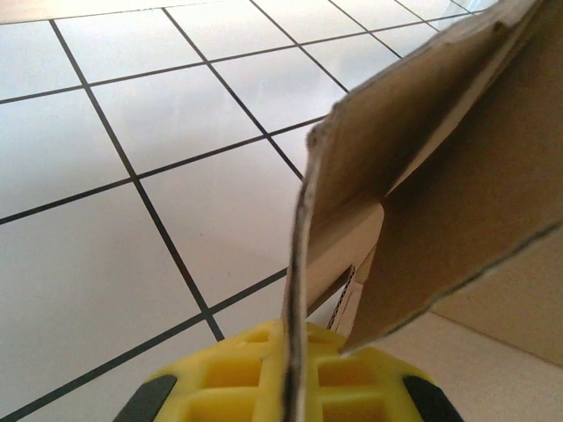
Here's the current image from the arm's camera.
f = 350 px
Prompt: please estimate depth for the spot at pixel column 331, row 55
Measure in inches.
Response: 14 inches

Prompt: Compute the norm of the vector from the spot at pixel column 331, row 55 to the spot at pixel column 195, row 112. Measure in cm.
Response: 16 centimeters

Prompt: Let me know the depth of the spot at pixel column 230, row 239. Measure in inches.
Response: 8 inches

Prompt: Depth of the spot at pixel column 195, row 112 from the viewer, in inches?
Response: 10 inches

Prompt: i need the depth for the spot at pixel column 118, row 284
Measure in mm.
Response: 179 millimeters

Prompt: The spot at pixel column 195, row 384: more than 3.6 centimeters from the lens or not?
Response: yes

